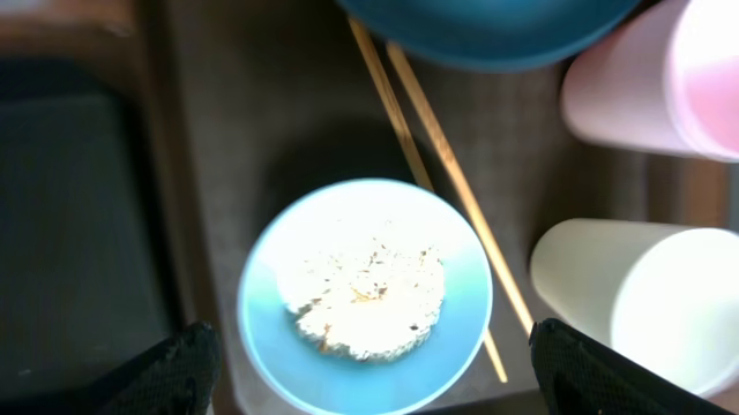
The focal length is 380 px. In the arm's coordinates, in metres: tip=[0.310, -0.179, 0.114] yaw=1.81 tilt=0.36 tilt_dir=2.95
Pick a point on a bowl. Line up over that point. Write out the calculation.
Bowl: pixel (327, 384)
Going straight down, the gripper lands at: (337, 240)
Offset right in the image ~ -0.007 m
Offset up in the image ~ -0.071 m
Image right, in the arm's axes = (cos(yaw), sin(yaw)) = (cos(1.81), sin(1.81)) = (-0.237, 0.972)
Image up, in the arm's axes = (-sin(yaw), cos(yaw)) = (-0.972, -0.237)
Move = offset right * image right + offset up * image up = -0.007 * (-0.237, 0.972) + (-0.071) * (-0.972, -0.237) = (0.071, 0.010) m
Target = tip + move = (0.310, -0.179) + (0.071, 0.010) = (0.381, -0.169) m
Distance to move = sqrt(0.071**2 + 0.010**2) = 0.072 m
Lined up before the move (within 0.02 m)? 0.072 >= 0.02, so no
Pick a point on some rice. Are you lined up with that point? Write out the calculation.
Rice: pixel (365, 300)
Going straight down, the gripper lands at: (337, 240)
Offset right in the image ~ 0.017 m
Offset up in the image ~ -0.036 m
Image right, in the arm's axes = (cos(yaw), sin(yaw)) = (cos(1.81), sin(1.81)) = (-0.237, 0.972)
Image up, in the arm's axes = (-sin(yaw), cos(yaw)) = (-0.972, -0.237)
Move = offset right * image right + offset up * image up = 0.017 * (-0.237, 0.972) + (-0.036) * (-0.972, -0.237) = (0.031, 0.025) m
Target = tip + move = (0.310, -0.179) + (0.031, 0.025) = (0.341, -0.154) m
Distance to move = sqrt(0.031**2 + 0.025**2) = 0.040 m
Lined up (within 0.02 m)? 0.040 >= 0.02, so no
